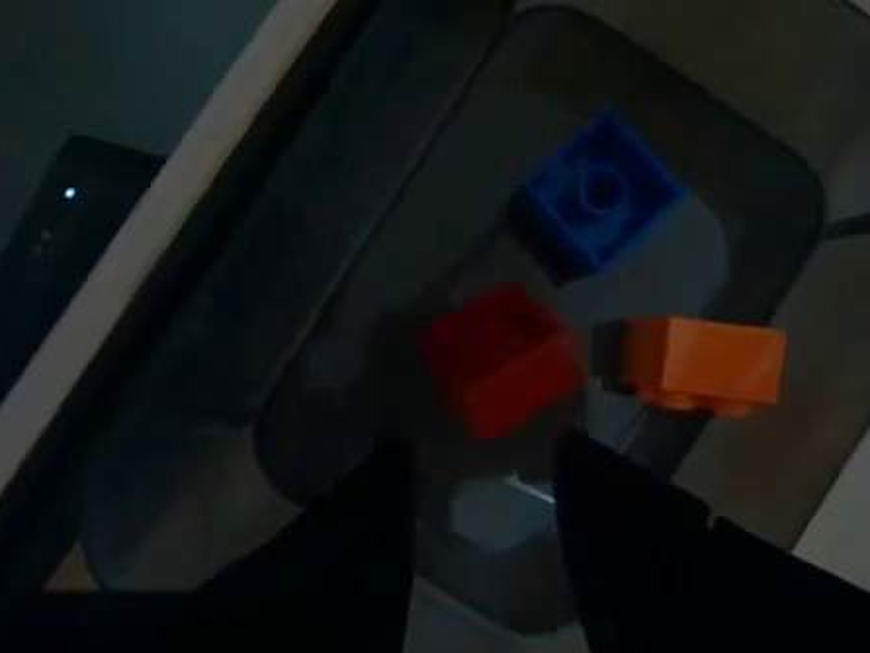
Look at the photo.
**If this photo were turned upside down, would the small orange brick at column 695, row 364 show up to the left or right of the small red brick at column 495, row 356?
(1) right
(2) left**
2

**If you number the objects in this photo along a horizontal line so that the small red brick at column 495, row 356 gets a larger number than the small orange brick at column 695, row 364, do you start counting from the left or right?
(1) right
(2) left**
1

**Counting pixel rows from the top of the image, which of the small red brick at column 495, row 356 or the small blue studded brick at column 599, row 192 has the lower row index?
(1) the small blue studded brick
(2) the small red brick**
1

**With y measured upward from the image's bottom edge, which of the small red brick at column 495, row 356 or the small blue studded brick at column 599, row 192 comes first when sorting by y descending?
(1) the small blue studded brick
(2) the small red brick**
1

